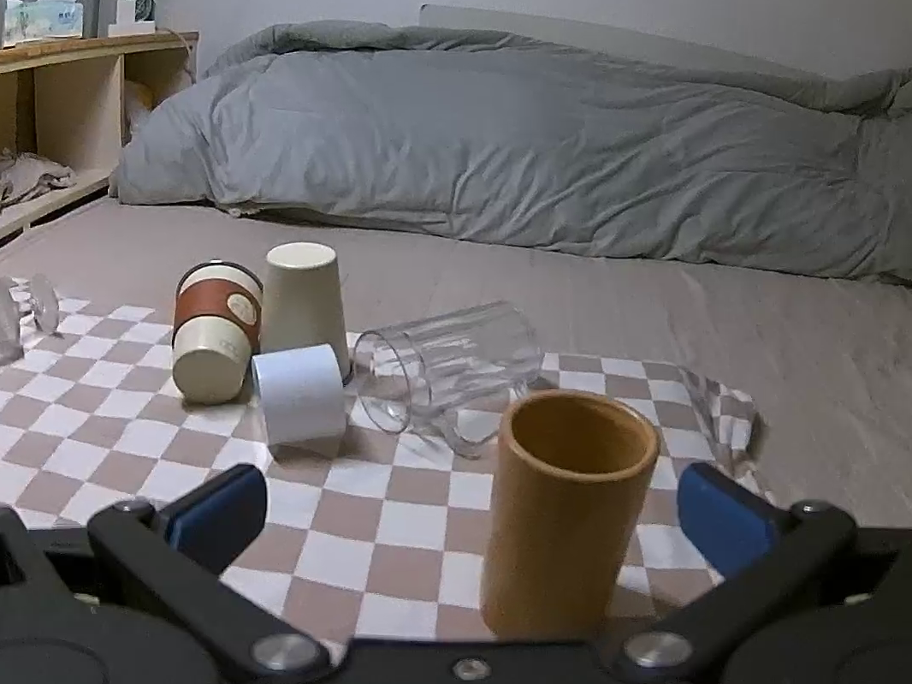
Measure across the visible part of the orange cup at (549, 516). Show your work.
Real size ≈ 6.3 cm
Endpoints: (491, 509), (635, 527)
Apparent size = √((635 − 491)² + (527 − 509)²) = 145 px
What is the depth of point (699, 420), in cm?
50.3
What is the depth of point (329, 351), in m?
0.42
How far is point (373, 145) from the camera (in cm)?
108.9
